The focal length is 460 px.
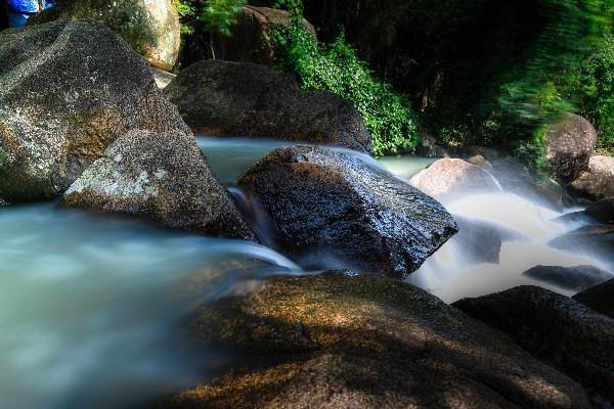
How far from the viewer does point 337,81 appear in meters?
11.0

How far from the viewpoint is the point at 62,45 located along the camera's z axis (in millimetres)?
4352

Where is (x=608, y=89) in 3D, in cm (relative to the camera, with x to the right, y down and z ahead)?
(971, -371, 1470)

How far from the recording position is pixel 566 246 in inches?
300

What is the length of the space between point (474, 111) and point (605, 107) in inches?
231

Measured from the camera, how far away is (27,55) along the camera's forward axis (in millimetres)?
4969

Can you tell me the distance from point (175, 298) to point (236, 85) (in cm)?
633

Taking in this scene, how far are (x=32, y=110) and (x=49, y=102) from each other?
158 millimetres

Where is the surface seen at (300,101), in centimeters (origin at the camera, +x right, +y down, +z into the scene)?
(-12, -190, 845)

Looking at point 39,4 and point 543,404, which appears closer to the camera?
point 543,404

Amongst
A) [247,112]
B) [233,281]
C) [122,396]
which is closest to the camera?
[122,396]

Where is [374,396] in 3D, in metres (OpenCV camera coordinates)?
(0.22, 0.64, 1.52)

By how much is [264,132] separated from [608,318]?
6525 mm

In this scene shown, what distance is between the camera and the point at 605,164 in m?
13.2

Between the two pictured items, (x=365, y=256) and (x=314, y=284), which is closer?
(x=314, y=284)

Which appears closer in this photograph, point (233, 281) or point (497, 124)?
point (233, 281)

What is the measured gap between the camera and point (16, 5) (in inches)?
408

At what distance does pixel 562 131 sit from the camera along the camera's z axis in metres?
12.2

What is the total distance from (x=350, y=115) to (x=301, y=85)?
108 inches

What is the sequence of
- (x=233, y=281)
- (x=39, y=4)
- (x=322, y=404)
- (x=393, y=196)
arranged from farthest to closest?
1. (x=39, y=4)
2. (x=393, y=196)
3. (x=233, y=281)
4. (x=322, y=404)

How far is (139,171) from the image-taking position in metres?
3.67

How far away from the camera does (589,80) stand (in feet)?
47.1

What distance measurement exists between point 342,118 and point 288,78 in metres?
1.39
